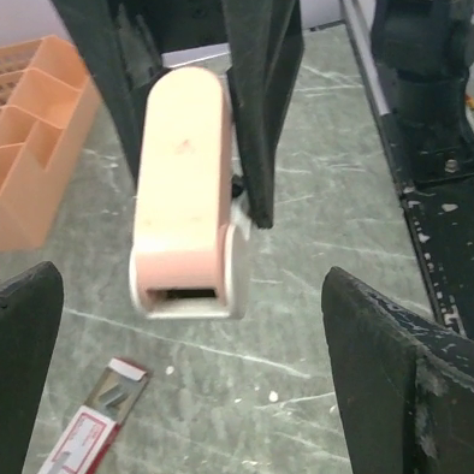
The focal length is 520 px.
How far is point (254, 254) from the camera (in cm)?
50.5
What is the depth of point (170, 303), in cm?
13.6
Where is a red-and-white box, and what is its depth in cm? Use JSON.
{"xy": [90, 432], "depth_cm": 42.0}
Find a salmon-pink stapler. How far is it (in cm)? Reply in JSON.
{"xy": [189, 248], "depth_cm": 12.6}
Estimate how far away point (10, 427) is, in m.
0.112
